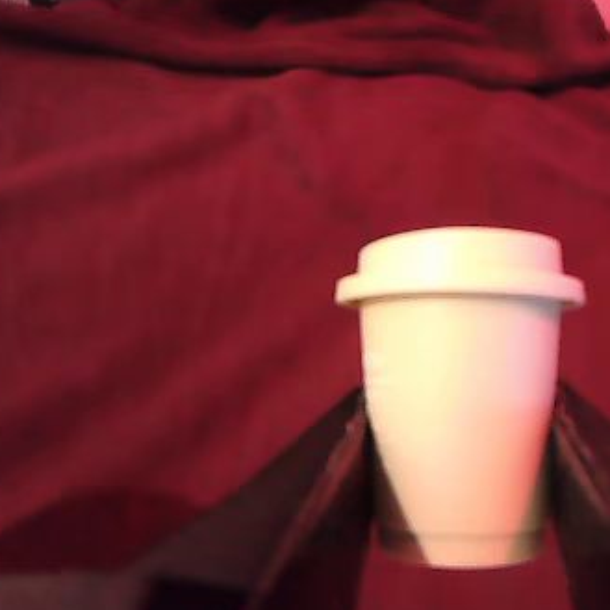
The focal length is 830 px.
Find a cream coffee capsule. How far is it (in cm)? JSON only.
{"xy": [460, 397], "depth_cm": 10.5}
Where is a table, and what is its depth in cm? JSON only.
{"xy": [158, 238], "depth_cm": 34.2}
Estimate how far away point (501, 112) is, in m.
0.439
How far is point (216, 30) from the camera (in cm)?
43.6
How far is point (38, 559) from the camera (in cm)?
24.7
